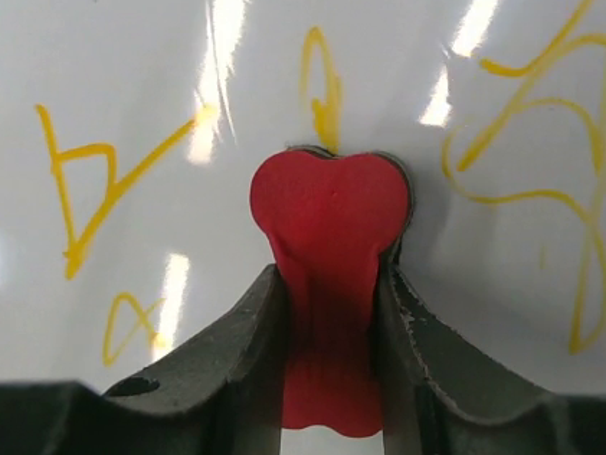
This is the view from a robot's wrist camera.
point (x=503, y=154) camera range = 13.7cm.
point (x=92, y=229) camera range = 18.0cm.
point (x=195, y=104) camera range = 16.1cm.
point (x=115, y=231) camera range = 17.8cm.
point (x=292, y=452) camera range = 18.7cm.
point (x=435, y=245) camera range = 14.9cm.
